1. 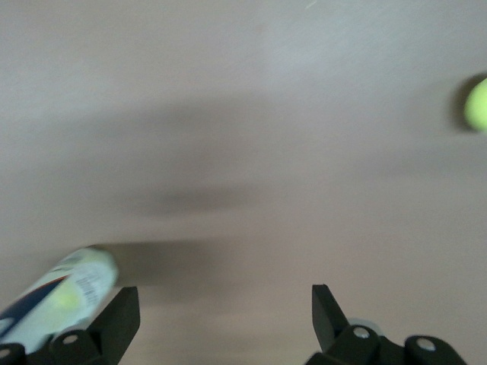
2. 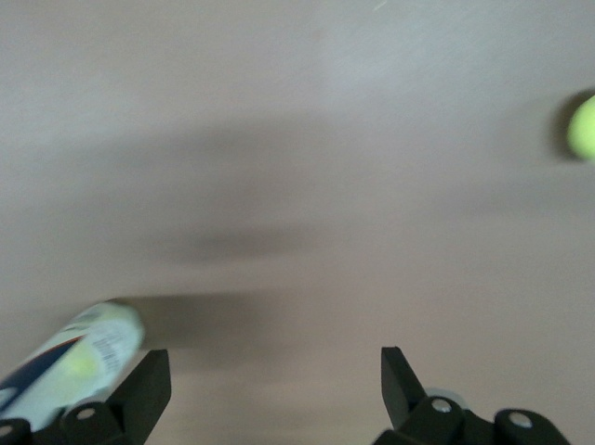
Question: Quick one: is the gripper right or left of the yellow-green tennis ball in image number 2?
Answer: left

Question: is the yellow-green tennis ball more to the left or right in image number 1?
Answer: right

